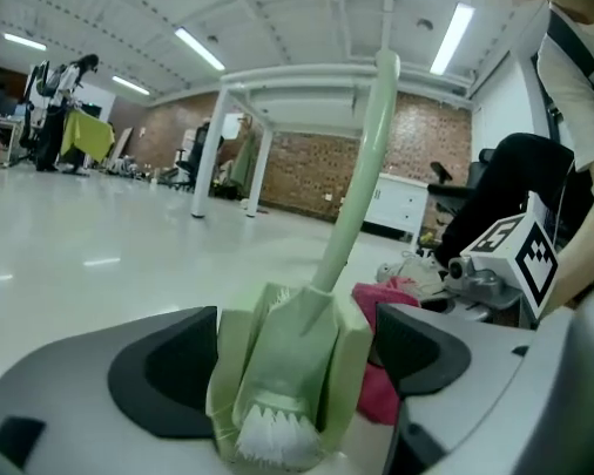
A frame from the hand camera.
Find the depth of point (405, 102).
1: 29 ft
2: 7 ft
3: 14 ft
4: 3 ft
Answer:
2: 7 ft
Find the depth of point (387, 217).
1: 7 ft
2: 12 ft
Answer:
1: 7 ft
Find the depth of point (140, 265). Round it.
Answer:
1 ft.
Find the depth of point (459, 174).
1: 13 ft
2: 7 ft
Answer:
2: 7 ft
